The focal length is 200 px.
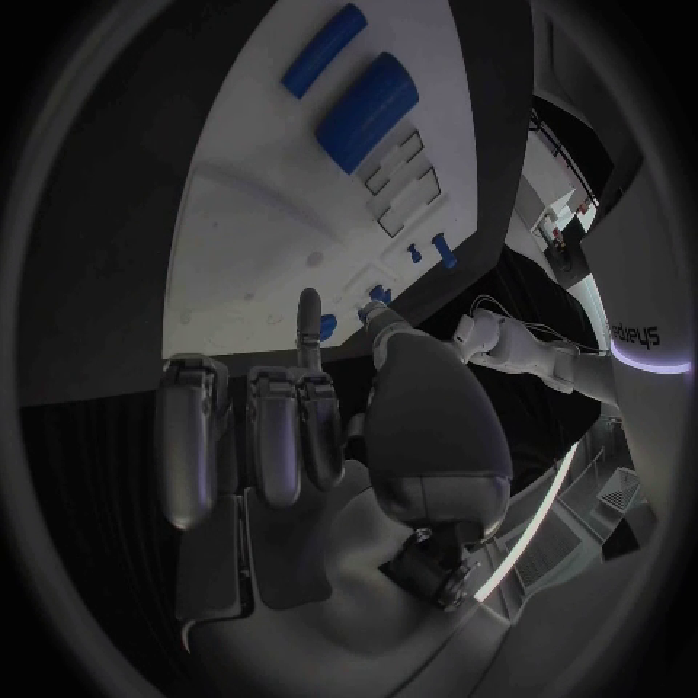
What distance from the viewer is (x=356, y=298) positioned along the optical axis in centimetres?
32.1

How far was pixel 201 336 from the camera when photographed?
206 mm

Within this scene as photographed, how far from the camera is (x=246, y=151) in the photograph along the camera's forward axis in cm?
8.9

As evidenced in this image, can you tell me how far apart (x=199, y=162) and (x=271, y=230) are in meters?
0.067

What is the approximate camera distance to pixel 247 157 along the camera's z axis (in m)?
0.092

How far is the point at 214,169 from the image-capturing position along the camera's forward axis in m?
0.086

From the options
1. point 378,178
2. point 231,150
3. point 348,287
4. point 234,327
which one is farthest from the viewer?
point 348,287

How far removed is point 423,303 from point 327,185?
0.480 metres

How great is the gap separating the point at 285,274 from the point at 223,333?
0.118 m

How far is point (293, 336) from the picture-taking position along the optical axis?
33.2 cm

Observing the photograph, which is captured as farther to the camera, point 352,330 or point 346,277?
point 352,330

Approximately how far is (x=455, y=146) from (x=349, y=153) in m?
0.139

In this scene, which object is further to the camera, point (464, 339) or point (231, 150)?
point (464, 339)

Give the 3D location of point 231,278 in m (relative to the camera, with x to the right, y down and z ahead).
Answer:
(-0.098, -0.048, 0.151)

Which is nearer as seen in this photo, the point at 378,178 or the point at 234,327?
the point at 378,178

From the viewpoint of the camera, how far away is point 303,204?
14.1 cm

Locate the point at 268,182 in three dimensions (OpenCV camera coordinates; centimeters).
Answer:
(-5.3, -9.2, 11.2)

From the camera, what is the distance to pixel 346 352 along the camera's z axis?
1.946ft

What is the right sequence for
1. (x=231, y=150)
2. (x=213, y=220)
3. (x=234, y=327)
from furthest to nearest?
(x=234, y=327), (x=213, y=220), (x=231, y=150)

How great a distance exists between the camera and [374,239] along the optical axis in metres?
0.215

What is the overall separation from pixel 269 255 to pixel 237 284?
38 mm

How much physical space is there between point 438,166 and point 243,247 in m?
0.197

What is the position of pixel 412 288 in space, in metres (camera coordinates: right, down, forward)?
(0.151, -0.104, 0.409)
